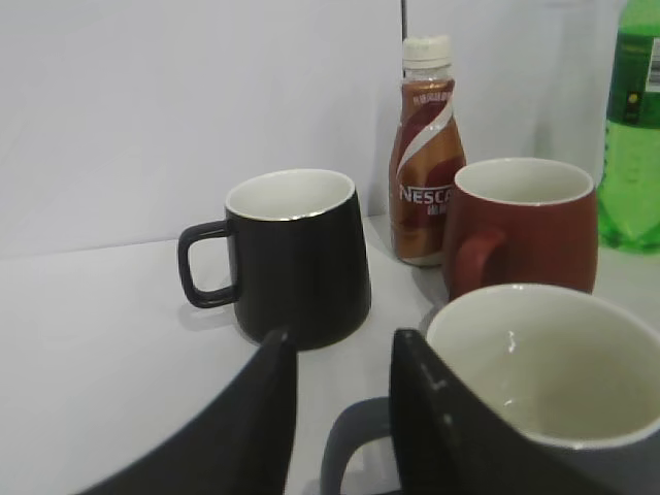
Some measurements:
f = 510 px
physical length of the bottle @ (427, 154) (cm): 15.9
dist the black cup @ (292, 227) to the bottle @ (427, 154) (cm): 12.7
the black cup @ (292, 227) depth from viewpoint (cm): 27.4
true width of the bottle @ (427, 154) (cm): 5.0
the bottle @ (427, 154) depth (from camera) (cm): 35.1
